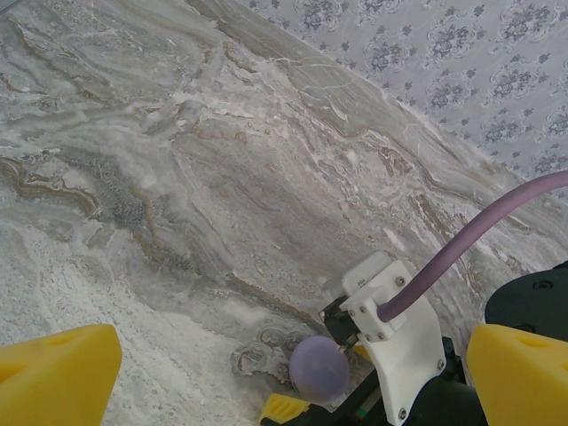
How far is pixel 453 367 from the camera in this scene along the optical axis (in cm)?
21.0

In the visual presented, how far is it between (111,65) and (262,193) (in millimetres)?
192

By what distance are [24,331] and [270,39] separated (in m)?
0.42

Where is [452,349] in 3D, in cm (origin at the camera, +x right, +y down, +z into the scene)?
(10.3, 8.5, 21.6)

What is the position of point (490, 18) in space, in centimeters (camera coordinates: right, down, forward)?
(25.9, -25.1, 44.2)

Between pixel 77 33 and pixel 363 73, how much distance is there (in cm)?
38.1

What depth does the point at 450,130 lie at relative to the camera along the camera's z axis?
0.58 m

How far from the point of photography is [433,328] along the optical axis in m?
0.19

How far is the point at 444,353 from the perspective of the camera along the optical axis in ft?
0.65

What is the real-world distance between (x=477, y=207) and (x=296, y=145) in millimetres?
286

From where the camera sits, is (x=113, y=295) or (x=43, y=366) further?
(x=113, y=295)

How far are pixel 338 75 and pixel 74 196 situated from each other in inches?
14.81

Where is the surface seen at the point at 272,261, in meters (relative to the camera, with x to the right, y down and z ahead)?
(-0.015, 0.043, 0.311)

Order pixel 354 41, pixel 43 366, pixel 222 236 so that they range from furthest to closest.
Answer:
pixel 354 41 > pixel 222 236 > pixel 43 366

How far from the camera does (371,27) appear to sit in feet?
1.58

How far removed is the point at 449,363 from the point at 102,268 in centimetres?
24.0

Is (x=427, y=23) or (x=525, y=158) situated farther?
(x=525, y=158)

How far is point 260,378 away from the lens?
0.856 feet

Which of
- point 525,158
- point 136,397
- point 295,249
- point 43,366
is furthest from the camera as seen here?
point 525,158

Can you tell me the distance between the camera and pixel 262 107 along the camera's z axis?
39.7cm

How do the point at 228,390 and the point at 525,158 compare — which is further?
the point at 525,158

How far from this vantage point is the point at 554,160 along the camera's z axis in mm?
584

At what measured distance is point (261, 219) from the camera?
32.7 cm
